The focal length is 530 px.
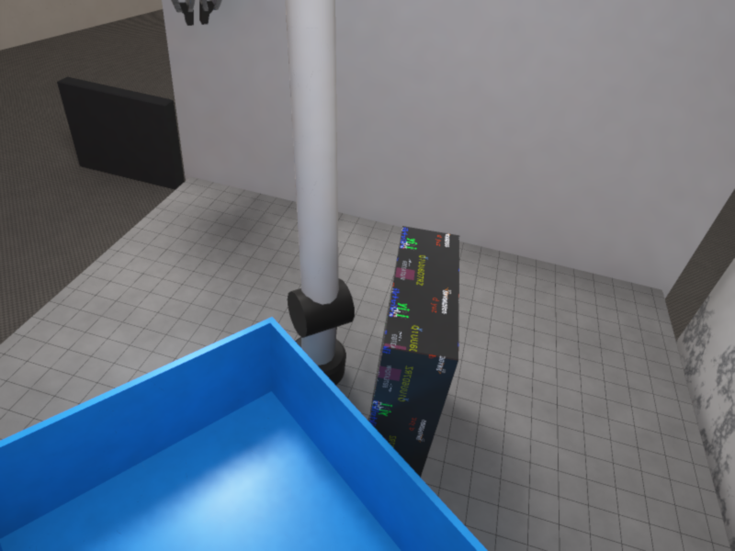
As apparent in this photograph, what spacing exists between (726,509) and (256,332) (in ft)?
2.15

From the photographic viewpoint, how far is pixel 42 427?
1.445ft

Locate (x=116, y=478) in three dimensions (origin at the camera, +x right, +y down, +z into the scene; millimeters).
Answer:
(-254, 206, 533)

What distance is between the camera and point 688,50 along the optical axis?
26.14 inches

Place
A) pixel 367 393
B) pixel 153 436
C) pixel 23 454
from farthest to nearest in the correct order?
pixel 367 393, pixel 153 436, pixel 23 454

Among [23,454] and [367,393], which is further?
[367,393]

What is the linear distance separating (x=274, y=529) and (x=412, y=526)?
139 mm

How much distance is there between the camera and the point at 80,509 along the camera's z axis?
1.661 feet

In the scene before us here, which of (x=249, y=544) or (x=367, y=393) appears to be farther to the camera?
(x=367, y=393)

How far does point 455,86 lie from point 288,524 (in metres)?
0.61

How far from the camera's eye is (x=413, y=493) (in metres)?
0.45

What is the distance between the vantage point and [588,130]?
0.75 metres

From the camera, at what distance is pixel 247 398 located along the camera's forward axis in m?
0.61

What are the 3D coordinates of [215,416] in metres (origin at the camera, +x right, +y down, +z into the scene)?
(-0.170, 0.158, 0.589)

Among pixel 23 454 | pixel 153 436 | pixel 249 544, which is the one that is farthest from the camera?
pixel 153 436

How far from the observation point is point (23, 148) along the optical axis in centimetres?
225.8

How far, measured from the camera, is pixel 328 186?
1.662 feet

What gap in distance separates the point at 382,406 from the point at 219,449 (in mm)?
216

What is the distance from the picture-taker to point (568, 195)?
0.82m

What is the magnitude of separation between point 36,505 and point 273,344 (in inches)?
10.24

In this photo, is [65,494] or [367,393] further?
[367,393]

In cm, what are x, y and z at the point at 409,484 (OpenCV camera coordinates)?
(3.5, 17.7, 44.7)

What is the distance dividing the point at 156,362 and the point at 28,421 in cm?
14.4
